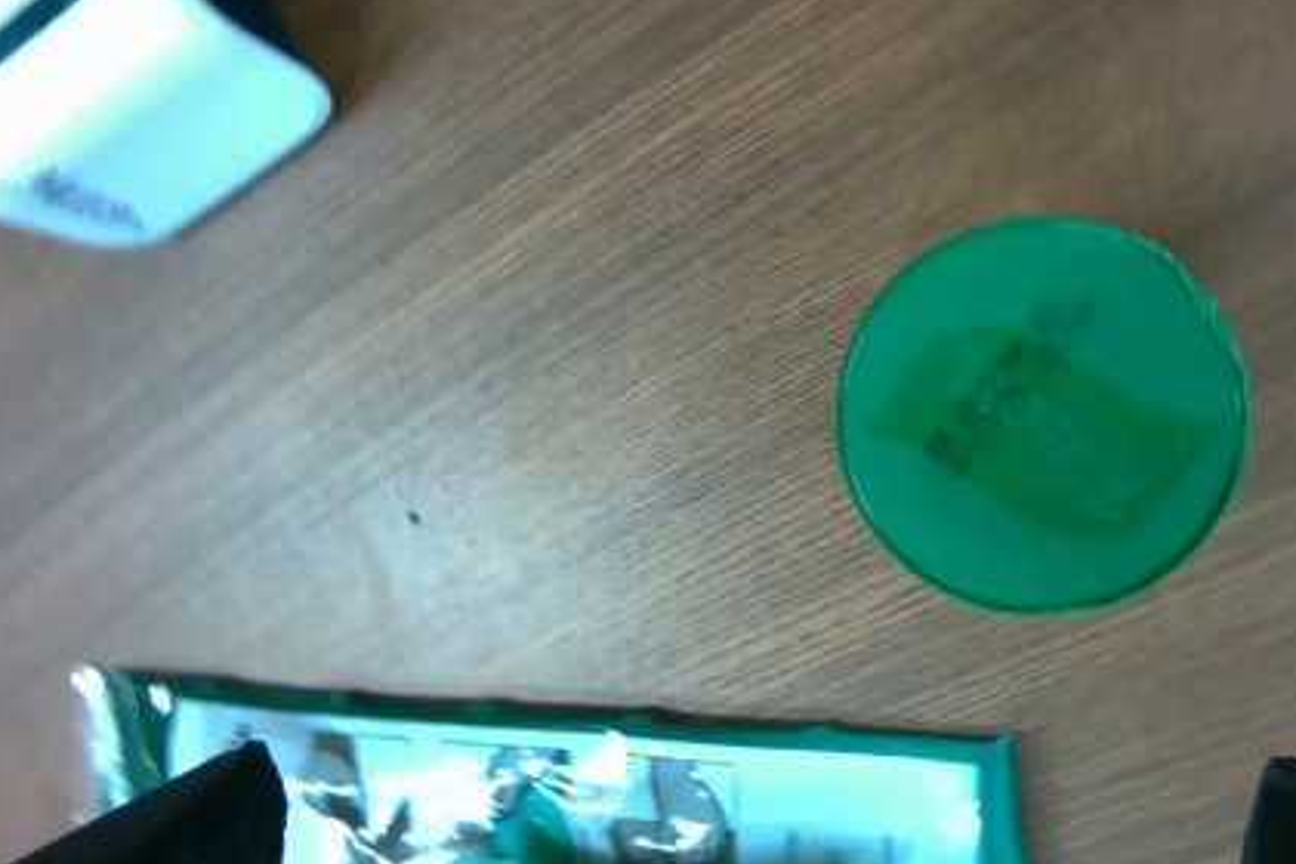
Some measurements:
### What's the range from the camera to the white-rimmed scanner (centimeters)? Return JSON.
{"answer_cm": 22.7}

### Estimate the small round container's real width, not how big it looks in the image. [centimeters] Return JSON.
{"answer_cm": 6.3}

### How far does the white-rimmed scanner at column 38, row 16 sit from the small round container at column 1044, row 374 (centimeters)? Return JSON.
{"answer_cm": 23.8}

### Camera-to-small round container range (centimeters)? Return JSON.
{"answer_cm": 15.7}

